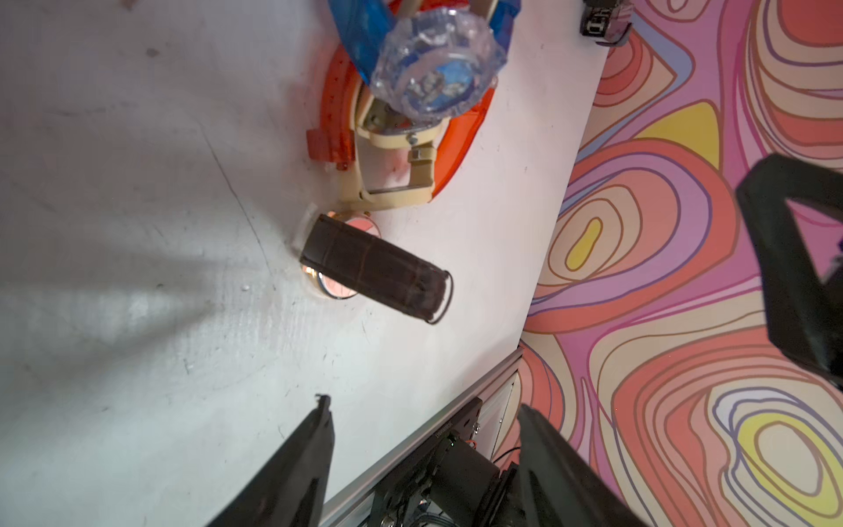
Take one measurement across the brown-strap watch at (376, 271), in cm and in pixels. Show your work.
Actual size ≈ 1.9 cm
Edge pixels: (365, 296), (390, 243)
Size in pixels = √((390 - 365)² + (296 - 243)²) = 59 px
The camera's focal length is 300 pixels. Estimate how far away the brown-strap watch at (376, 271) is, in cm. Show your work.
Distance from the camera = focal length · actual size / size in pixels = 300 · 1.9 / 59 = 9.7 cm
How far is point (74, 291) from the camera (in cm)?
7.7
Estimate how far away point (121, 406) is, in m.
0.092
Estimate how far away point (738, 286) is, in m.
0.407
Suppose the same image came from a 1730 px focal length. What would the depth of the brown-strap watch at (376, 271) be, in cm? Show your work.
Distance from the camera = focal length · actual size / size in pixels = 1730 · 1.9 / 59 = 55.7 cm
